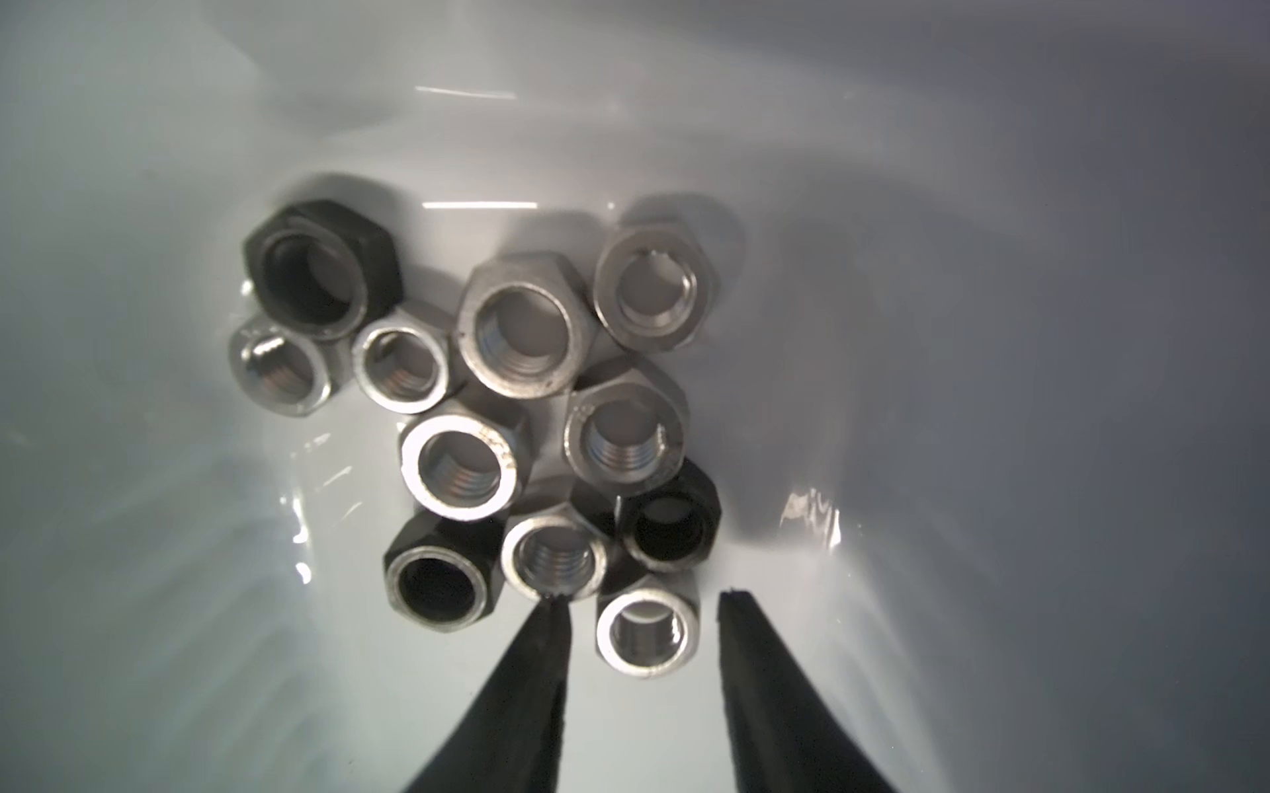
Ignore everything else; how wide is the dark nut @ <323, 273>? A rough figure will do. 0.02 m
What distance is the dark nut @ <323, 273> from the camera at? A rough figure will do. 0.08 m
